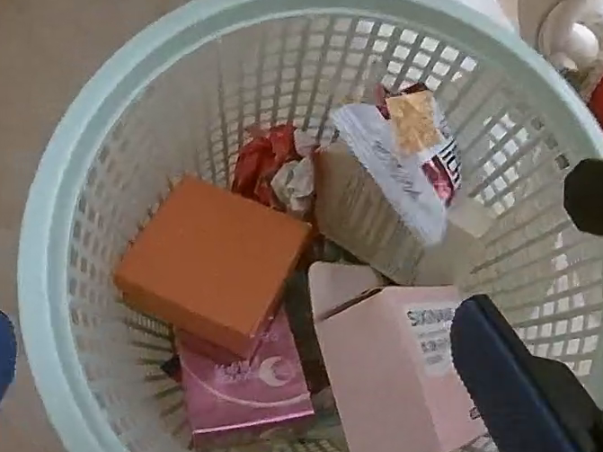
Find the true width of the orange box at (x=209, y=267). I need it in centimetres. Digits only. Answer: 7.2
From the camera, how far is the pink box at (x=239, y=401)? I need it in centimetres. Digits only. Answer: 23.0
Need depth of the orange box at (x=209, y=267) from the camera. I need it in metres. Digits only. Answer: 0.251
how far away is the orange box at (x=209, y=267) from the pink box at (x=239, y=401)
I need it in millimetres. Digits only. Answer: 63
